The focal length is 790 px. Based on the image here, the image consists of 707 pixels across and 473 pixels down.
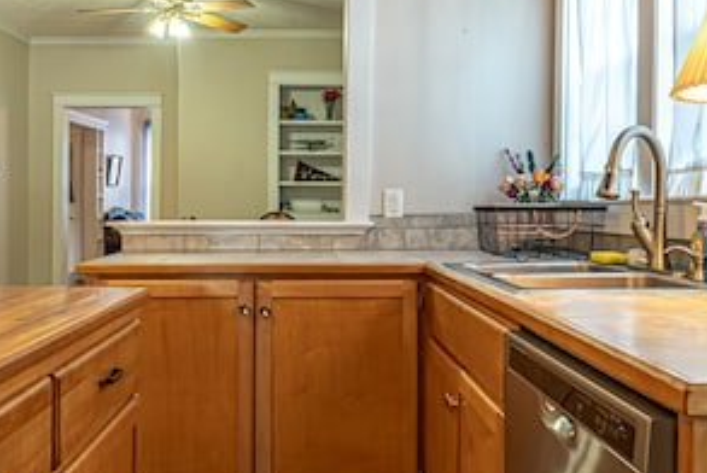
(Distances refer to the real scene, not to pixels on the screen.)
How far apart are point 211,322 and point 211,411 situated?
279 millimetres

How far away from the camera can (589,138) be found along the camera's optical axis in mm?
2811

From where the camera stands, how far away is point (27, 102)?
7275 millimetres

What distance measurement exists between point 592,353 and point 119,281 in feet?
5.86

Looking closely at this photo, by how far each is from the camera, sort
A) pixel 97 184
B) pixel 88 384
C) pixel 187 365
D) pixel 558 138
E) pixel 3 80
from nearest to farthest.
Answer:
pixel 88 384, pixel 187 365, pixel 558 138, pixel 3 80, pixel 97 184

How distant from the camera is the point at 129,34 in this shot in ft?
23.3

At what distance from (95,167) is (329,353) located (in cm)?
678

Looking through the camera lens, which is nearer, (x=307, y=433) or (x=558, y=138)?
(x=307, y=433)

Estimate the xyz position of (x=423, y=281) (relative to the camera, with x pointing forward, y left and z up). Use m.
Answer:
(2.46, -0.22, -0.14)

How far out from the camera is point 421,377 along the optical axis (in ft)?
8.11

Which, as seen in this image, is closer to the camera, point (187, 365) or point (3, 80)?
point (187, 365)

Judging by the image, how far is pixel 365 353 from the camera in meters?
2.49

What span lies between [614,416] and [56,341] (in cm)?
74

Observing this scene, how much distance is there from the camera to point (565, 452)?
1092 mm

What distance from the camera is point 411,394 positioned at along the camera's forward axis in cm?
248

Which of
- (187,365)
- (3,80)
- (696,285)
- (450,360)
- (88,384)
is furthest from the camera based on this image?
(3,80)

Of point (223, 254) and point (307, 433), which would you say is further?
point (223, 254)

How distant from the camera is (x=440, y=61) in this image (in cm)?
308

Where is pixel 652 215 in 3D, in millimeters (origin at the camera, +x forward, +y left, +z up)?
(2146, -820, 55)

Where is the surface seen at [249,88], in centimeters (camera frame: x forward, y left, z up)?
(696, 89, 128)

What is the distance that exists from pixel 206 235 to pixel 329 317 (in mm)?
805

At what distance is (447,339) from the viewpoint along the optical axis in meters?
2.11

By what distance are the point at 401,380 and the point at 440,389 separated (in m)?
0.28
